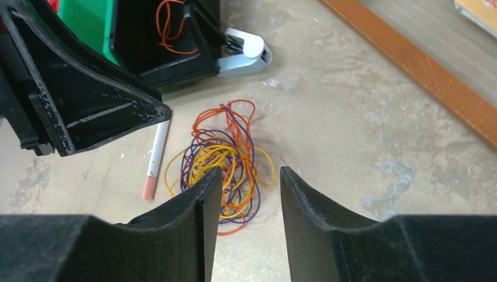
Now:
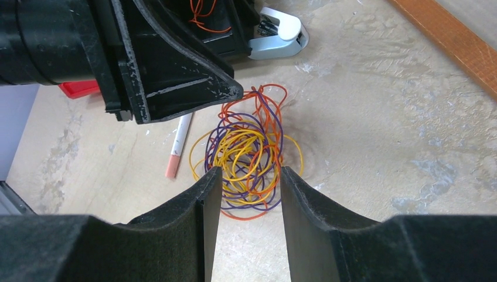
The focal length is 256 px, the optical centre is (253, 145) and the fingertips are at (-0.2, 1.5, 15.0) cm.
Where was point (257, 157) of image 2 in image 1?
[231, 171]
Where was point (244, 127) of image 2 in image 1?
[217, 143]
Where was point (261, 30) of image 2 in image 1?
[228, 49]
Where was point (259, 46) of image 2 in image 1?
[226, 64]
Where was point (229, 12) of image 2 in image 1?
[194, 34]
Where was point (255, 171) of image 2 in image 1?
[230, 185]
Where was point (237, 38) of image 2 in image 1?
[204, 58]
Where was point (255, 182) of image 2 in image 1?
[231, 196]
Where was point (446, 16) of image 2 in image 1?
[391, 31]
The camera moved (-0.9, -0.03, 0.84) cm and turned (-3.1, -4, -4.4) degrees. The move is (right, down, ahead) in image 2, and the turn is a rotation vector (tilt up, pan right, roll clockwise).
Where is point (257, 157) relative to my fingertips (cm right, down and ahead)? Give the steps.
In image 1: (231, 171)
Lens distortion: small
Corrected for the turn = (231, 171) rotated by (3.1, 4, 4.4) degrees = (248, 156)
Parallax in x = 248 − 257 = -9 px, too small to triangulate
Depth by eye ≈ 24.9 cm
Right of the camera = (x − centre x) × depth / focal length = (257 − 253) × 24.9 / 256 = 0.4 cm
Down from the camera = (y − centre y) × depth / focal length = (157 − 145) × 24.9 / 256 = 1.2 cm
From the fingertips = (right, down, depth) − fingertips = (0.4, 1.2, 24.9) − (-0.2, 1.5, 15.0) = (0.6, -0.3, 9.9) cm
If I closed now, would that point be between the fingertips? no
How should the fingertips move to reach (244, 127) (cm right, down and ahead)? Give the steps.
In image 1: (217, 143)
Lens distortion: small
Corrected for the turn = (217, 143) rotated by (3.1, 4, 4.4) degrees = (236, 127)
Parallax in x = 236 − 244 = -8 px, too small to triangulate
Depth by eye ≈ 26.1 cm
Right of the camera = (x − centre x) × depth / focal length = (244 − 253) × 26.1 / 256 = -0.9 cm
Down from the camera = (y − centre y) × depth / focal length = (127 − 145) × 26.1 / 256 = -1.8 cm
From the fingertips = (right, down, depth) − fingertips = (-0.9, -1.8, 26.1) − (-0.2, 1.5, 15.0) = (-0.7, -3.3, 11.1) cm
If I closed now, would that point be between the fingertips? no
